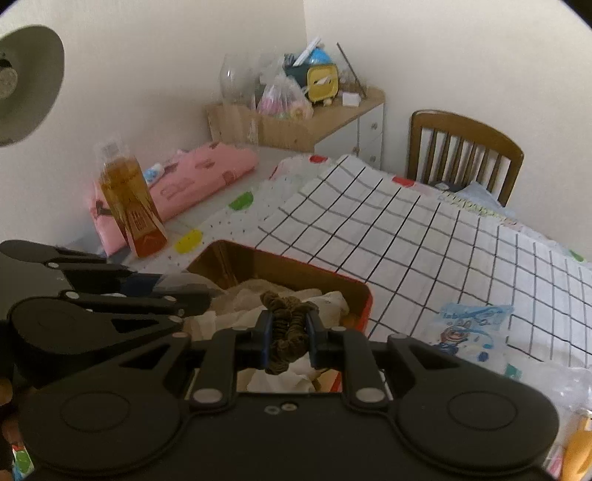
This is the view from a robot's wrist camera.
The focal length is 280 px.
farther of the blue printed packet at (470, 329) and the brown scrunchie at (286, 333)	the blue printed packet
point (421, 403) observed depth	5.0 centimetres
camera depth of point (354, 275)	32.6 centimetres
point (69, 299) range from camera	9.7 centimetres
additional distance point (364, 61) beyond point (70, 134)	45.4 centimetres
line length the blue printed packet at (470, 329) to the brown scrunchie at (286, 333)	20.5 centimetres
